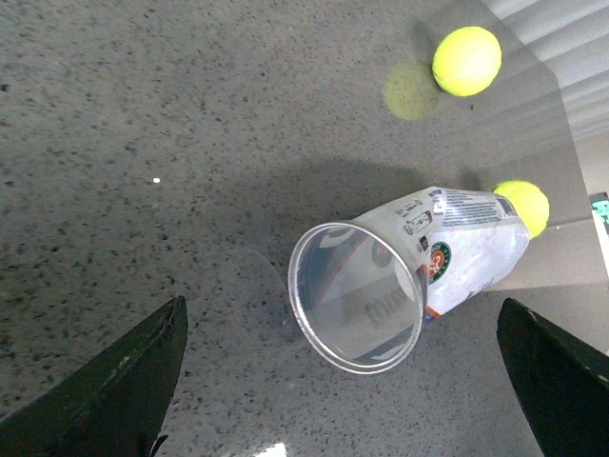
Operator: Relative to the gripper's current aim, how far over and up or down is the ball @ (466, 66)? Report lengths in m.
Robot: right by 0.154, up by 0.026
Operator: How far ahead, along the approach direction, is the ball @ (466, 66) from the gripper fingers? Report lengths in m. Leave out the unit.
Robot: 0.332
